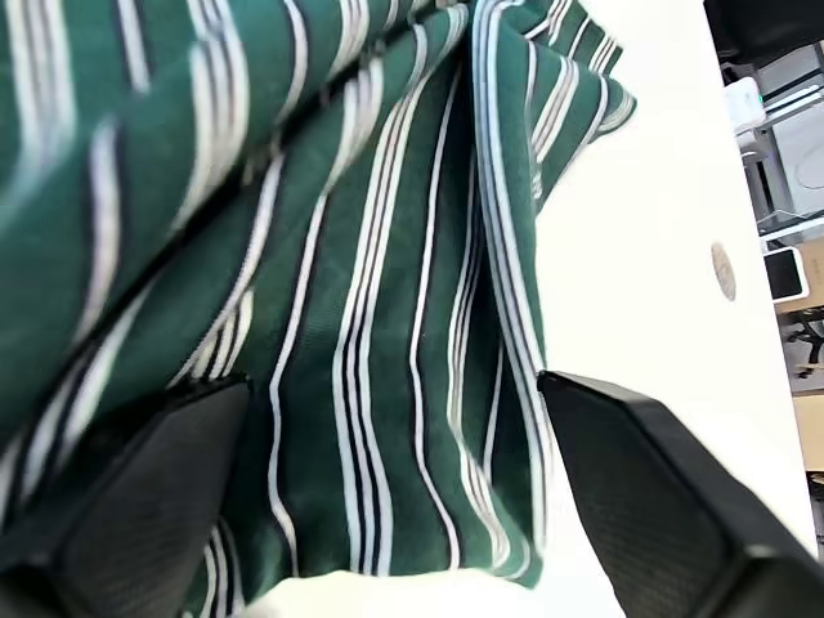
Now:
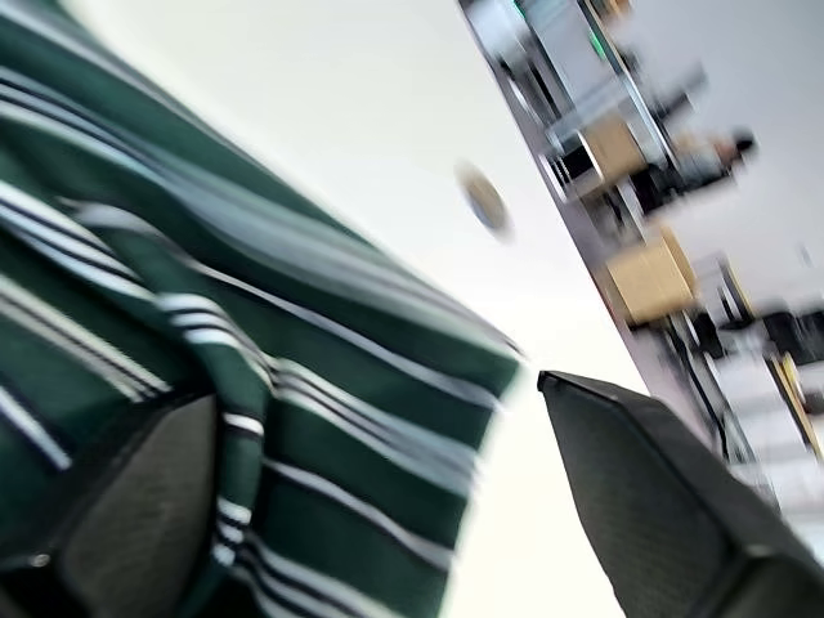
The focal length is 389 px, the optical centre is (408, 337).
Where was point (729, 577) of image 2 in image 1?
on the gripper
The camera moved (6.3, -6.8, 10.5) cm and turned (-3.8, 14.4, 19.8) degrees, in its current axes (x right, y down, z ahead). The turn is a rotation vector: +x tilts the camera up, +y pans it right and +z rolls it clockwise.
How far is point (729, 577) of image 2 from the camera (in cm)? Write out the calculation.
In image 1: it moves with the camera, so can't triangulate
Depth by eye ≈ 4.9 cm
